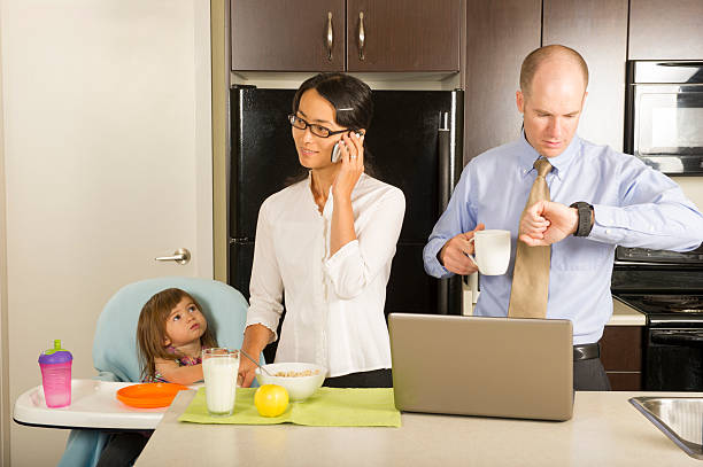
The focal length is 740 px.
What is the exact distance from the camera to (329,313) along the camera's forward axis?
214 centimetres

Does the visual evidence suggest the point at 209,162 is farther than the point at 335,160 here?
Yes

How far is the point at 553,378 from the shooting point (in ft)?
4.34

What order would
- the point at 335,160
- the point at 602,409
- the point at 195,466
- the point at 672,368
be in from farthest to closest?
the point at 672,368
the point at 335,160
the point at 602,409
the point at 195,466

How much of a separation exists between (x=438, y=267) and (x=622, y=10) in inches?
60.3

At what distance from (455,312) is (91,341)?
1.50 metres

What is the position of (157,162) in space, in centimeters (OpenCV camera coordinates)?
(-78, -29, 298)

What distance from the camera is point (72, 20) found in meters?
2.90

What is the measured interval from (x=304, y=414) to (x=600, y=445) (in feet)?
1.75

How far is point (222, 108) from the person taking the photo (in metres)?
2.96

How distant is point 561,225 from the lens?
68.2 inches

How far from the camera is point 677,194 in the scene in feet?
6.09

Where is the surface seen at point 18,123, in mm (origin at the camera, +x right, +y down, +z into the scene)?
(-1320, -438, 2930)

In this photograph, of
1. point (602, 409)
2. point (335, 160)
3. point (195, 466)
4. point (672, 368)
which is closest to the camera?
point (195, 466)

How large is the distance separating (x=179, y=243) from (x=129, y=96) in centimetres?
62

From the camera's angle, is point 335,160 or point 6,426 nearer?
point 335,160

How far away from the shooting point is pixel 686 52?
2.89 meters

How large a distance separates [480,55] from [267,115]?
0.91 m

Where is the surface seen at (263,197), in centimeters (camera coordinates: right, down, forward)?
(-31, -12, 258)

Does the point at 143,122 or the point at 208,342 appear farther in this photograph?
the point at 143,122

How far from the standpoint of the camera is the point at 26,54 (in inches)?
114

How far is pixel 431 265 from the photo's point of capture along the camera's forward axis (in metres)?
2.05

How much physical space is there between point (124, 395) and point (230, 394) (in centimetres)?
57
